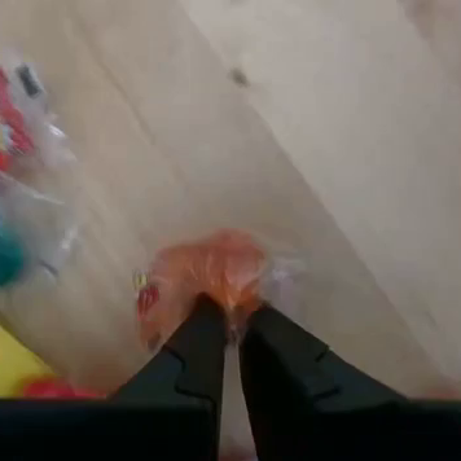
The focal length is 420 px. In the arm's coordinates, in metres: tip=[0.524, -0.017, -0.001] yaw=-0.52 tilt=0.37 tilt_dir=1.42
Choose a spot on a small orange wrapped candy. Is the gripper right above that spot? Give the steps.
Small orange wrapped candy: pixel (209, 271)
Going straight down, the gripper lands at: (232, 305)
Gap right in the image ≈ -0.005 m
Gap up in the image ≈ 0.010 m
Image right, in the arm's axes = (cos(yaw), sin(yaw)) = (cos(-0.52), sin(-0.52)) = (0.868, -0.497)
Image up, in the arm's axes = (-sin(yaw), cos(yaw)) = (0.497, 0.868)
Move = gap right × image right + gap up × image up = -0.005 × (0.868, -0.497) + 0.010 × (0.497, 0.868) = (0.001, 0.011) m
Target = tip + move = (0.524, -0.017) + (0.001, 0.011) = (0.525, -0.006) m
Distance to move = √(0.001² + 0.011²) = 0.011 m
Lined up (within 0.02 m)? 0.011 < 0.02, so yes
